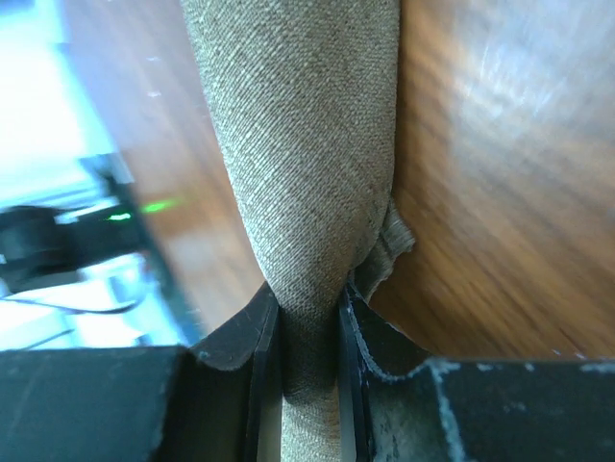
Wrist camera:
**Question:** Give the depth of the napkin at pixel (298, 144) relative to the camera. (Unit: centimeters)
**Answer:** The distance from the camera to the napkin at pixel (298, 144) comes out to 10.2 centimetres.

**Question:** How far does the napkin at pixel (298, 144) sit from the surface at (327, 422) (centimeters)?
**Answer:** The distance from the surface at (327, 422) to the napkin at pixel (298, 144) is 9.5 centimetres.

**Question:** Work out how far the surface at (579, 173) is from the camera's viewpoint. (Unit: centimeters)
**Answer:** From the lens, the surface at (579, 173) is about 7.7 centimetres away.

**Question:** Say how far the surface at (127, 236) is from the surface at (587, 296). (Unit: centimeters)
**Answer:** distance from the surface at (127, 236) to the surface at (587, 296) is roughly 46.3 centimetres

